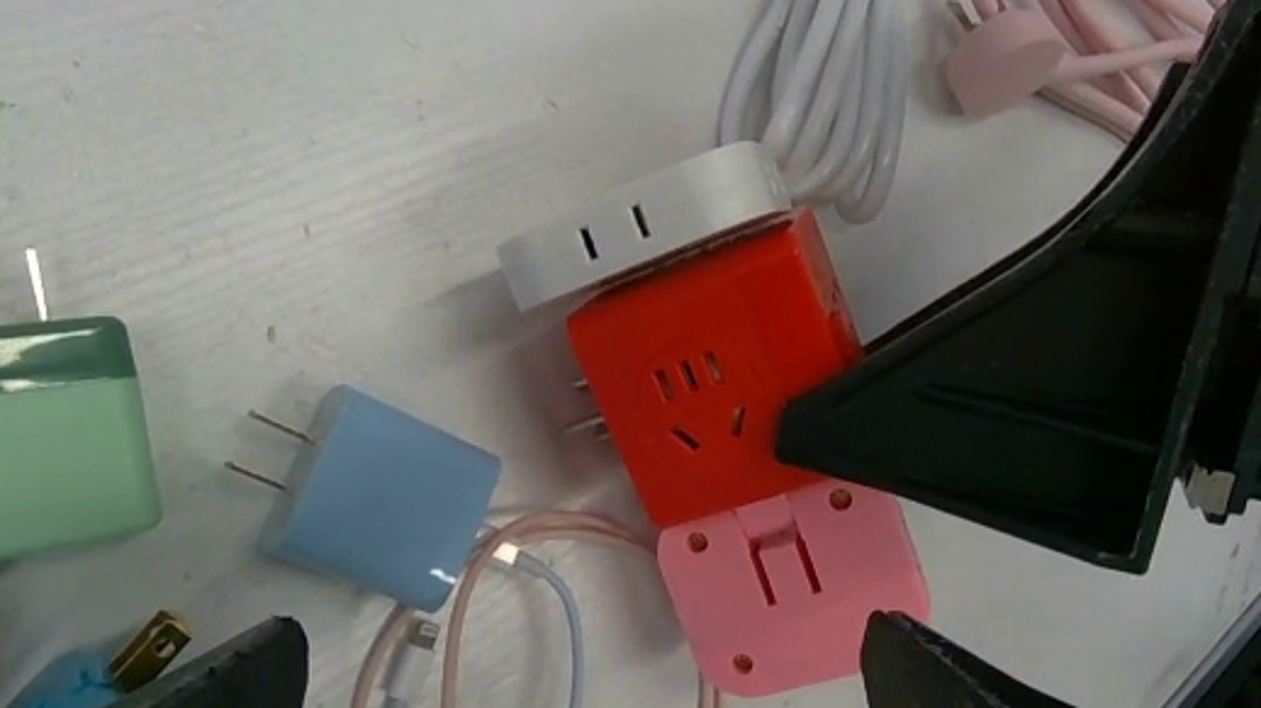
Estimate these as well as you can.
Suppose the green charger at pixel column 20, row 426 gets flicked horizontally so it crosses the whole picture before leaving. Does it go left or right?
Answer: right
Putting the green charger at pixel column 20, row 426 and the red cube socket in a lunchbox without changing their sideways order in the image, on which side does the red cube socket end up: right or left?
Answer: right
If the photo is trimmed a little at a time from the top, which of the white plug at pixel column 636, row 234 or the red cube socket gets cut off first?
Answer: the white plug
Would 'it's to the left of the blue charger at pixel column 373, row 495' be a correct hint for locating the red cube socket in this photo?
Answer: no
